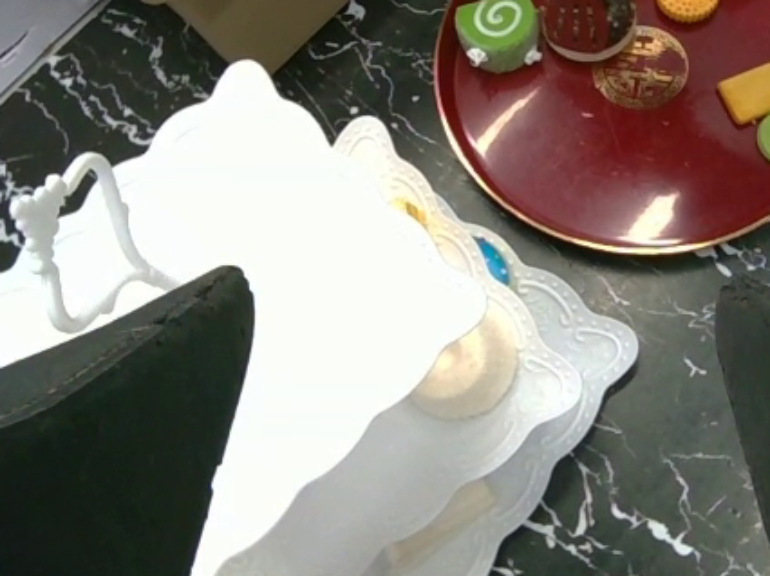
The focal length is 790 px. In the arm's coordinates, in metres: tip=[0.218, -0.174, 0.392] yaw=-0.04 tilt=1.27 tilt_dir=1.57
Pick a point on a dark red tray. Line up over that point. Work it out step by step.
Dark red tray: at (633, 172)
Going straight down, the gripper lands at: (544, 414)
Error right in the image ≈ 0.059 m
Error up in the image ≈ 0.179 m
Image right, in the arm's axes = (cos(yaw), sin(yaw)) = (cos(-0.04), sin(-0.04)) = (0.999, -0.040)
Image up, in the arm's axes = (-sin(yaw), cos(yaw)) = (0.040, 0.999)
Move = error right * image right + error up * image up = 0.059 * (0.999, -0.040) + 0.179 * (0.040, 0.999) = (0.066, 0.176) m
New position = tip + move = (0.218, -0.174) + (0.066, 0.176) = (0.284, 0.002) m
Length of the move = sqrt(0.066^2 + 0.176^2) = 0.188 m
Lined up to begin with (within 0.02 m)? 0.188 >= 0.02, so no
